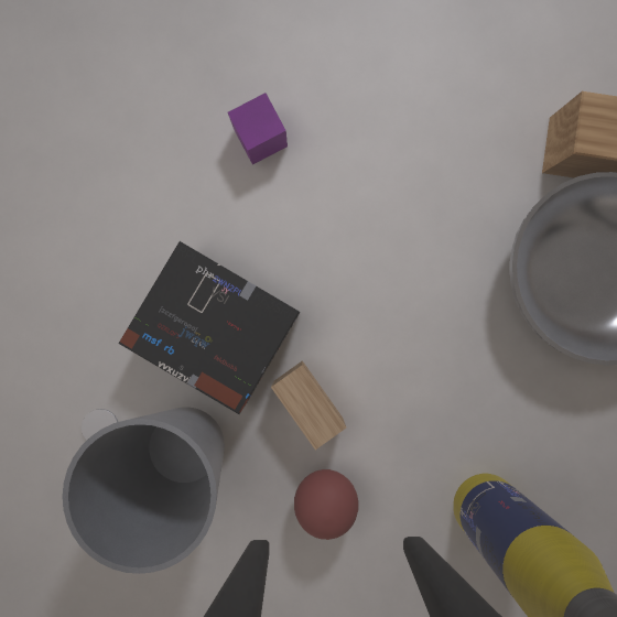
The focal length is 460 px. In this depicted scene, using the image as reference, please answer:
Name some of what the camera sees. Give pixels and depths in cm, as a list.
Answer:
- box [209,327]: 28.9 cm
- cube [583,137]: 29.1 cm
- block [309,404]: 29.6 cm
- ball [326,504]: 28.5 cm
- bottle [532,552]: 22.9 cm
- cup [145,489]: 29.8 cm

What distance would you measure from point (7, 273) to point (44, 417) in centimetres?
10.5

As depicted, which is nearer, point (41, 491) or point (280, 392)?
point (280, 392)

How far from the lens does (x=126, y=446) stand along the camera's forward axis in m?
0.287

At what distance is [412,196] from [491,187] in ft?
0.189

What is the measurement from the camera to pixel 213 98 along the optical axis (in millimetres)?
331

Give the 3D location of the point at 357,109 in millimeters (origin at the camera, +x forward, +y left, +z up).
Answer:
(332, -35, 143)

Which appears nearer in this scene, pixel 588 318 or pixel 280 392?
pixel 280 392

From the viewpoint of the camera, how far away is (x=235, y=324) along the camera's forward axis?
0.289m

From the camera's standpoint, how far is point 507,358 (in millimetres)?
329

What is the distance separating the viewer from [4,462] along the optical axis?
325mm

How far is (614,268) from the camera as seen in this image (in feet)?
1.072

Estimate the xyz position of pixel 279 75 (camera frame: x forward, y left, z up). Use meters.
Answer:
(0.332, 0.021, 0.168)

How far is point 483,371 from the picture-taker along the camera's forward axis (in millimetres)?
329

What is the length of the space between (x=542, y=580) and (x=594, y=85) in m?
0.327

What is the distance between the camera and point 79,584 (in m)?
0.323

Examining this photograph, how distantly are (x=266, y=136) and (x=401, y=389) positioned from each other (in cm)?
19.7
